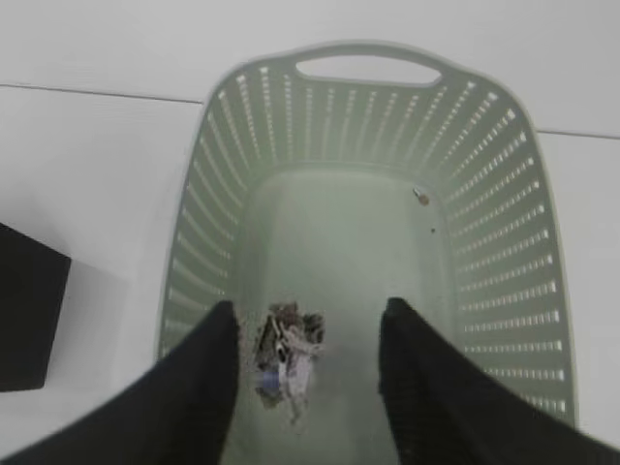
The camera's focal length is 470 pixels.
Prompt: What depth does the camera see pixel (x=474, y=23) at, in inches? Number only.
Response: 13.6

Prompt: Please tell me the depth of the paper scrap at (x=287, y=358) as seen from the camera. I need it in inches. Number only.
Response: 10.3

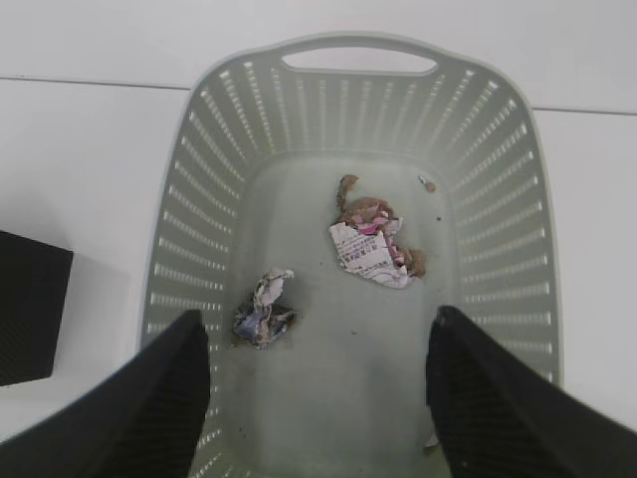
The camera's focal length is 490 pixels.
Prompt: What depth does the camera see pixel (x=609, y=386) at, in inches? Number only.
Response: 10.5

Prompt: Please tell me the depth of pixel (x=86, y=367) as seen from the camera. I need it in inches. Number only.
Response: 10.7

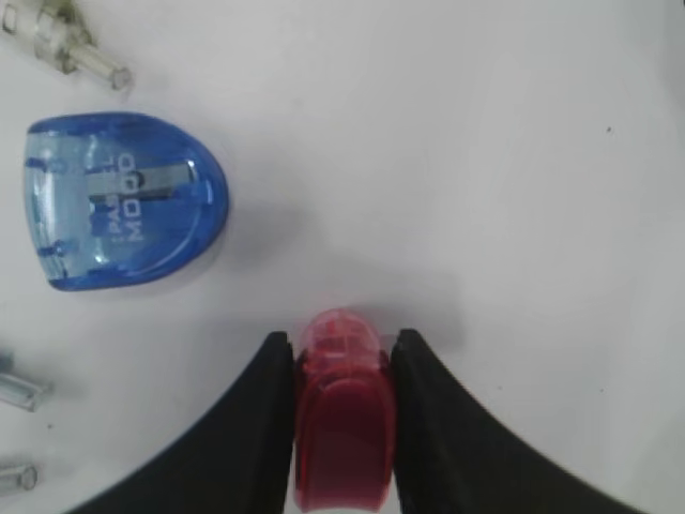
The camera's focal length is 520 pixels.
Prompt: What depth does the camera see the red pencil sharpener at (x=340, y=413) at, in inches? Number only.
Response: 3.8

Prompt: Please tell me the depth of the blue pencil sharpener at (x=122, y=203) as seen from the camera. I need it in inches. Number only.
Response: 4.3

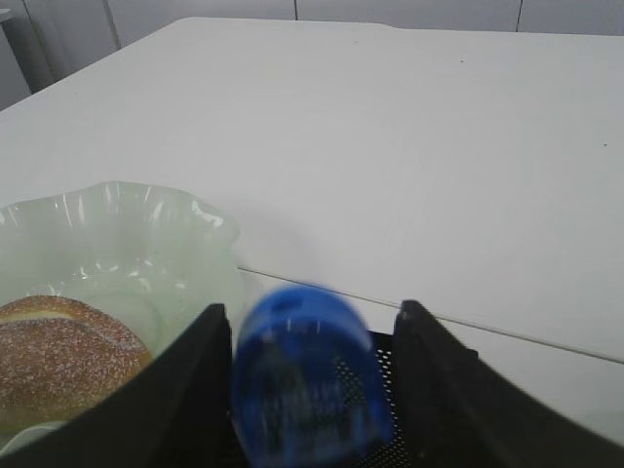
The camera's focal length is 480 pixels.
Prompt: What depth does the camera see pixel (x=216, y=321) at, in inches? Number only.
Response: 4.1

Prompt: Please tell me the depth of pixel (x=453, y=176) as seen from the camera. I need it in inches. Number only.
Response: 17.2

